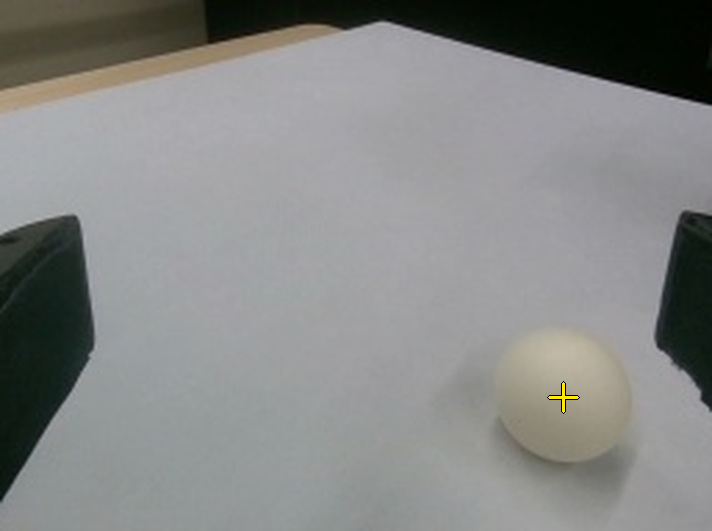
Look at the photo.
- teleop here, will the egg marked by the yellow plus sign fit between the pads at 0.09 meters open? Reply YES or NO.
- YES
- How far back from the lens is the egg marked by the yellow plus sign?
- Depth: 0.176 meters.
